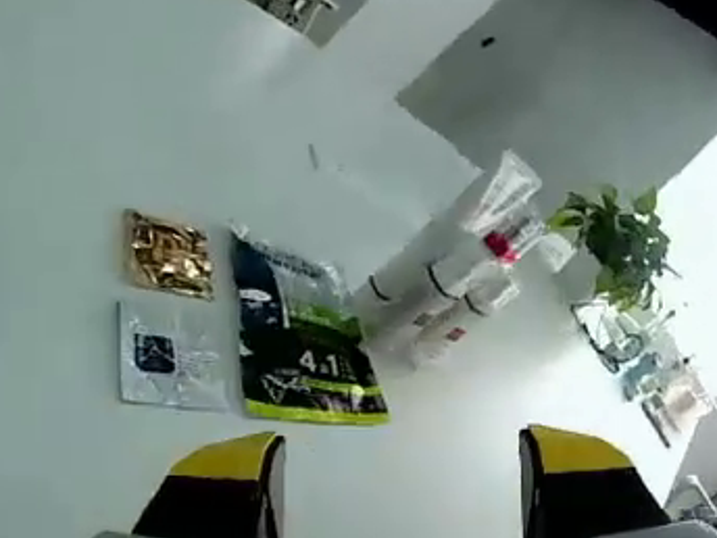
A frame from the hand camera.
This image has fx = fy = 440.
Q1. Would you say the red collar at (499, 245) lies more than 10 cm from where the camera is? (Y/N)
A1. Y

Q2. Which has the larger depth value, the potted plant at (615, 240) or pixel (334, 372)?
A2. The potted plant at (615, 240)

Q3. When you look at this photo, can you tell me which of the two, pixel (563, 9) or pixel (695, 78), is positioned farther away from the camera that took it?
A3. Pixel (563, 9)

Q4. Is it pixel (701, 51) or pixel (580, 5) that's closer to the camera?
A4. Pixel (701, 51)

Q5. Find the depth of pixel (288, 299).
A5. 31.7 cm

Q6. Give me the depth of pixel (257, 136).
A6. 45.4 cm

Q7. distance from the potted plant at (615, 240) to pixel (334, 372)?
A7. 99.3 cm

